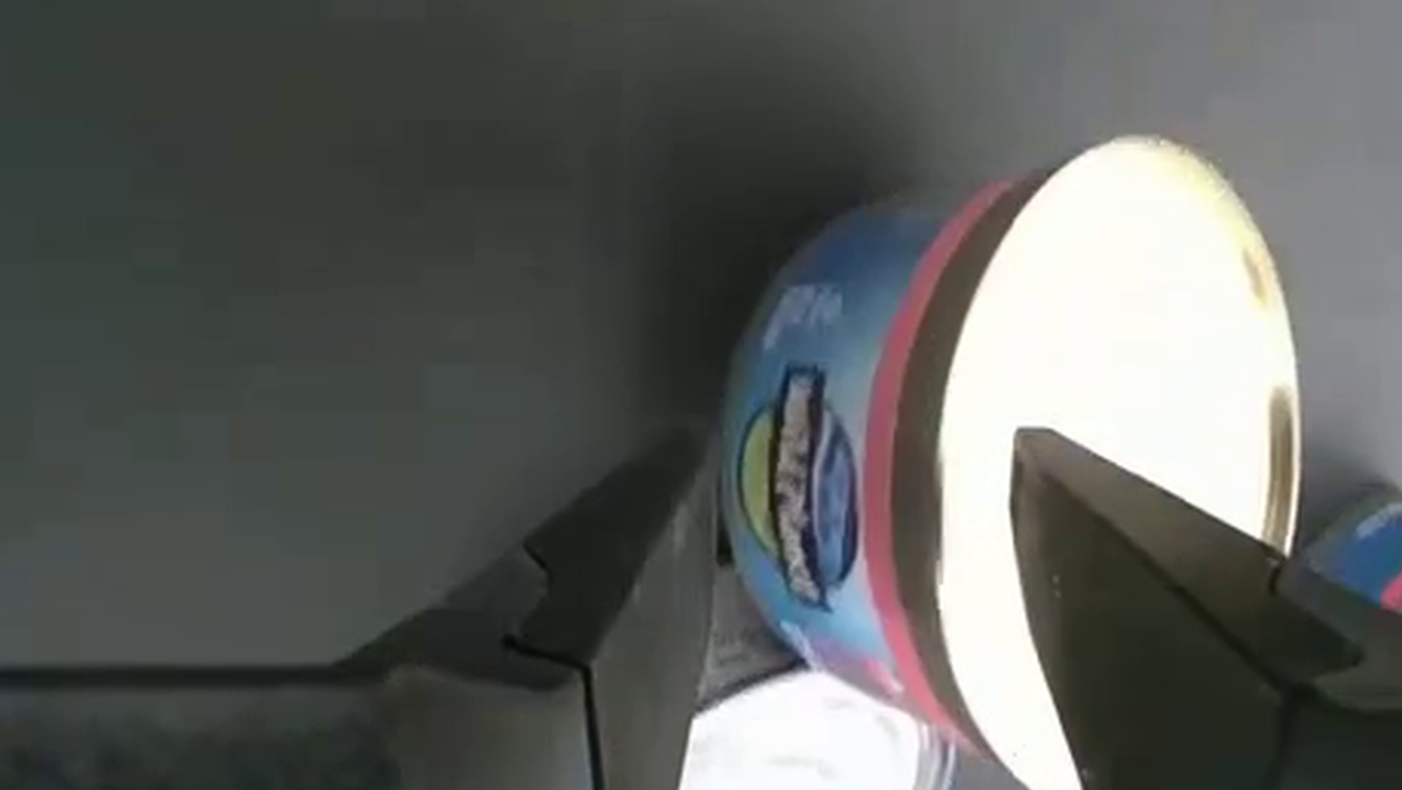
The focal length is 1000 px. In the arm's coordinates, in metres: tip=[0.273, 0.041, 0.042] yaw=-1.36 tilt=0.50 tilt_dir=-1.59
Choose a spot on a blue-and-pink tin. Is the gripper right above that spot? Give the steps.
Blue-and-pink tin: at (867, 433)
Where the gripper would land: (815, 390)
Gap right in the image ~ 0.003 m
Gap up in the image ~ -0.004 m
Image right, in the arm's axes = (cos(yaw), sin(yaw)) = (cos(-1.36), sin(-1.36)) = (0.209, -0.978)
Image up, in the arm's axes = (-sin(yaw), cos(yaw)) = (0.978, 0.209)
Move = gap right * image right + gap up * image up = 0.003 * (0.209, -0.978) + (-0.004) * (0.978, 0.209) = (-0.003, -0.004) m
Target = tip + move = (0.273, 0.041) + (-0.003, -0.004) = (0.270, 0.037) m
Length of the move = sqrt((-0.003)**2 + (-0.004)**2) = 0.005 m
Lined up (within 0.02 m)? 0.005 < 0.02, so yes
